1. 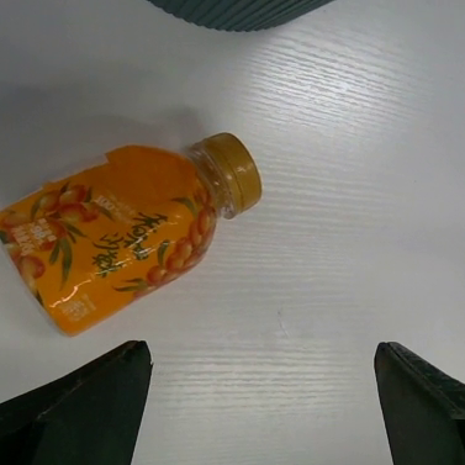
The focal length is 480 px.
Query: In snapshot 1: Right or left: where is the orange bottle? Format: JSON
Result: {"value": "left"}
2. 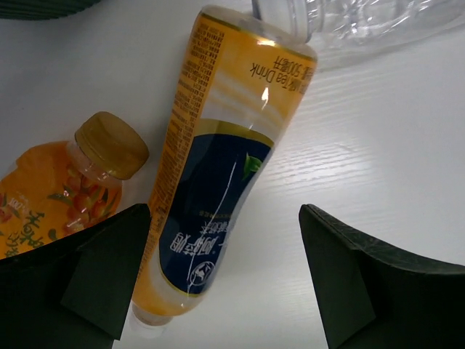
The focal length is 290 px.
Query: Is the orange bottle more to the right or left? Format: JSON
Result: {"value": "left"}
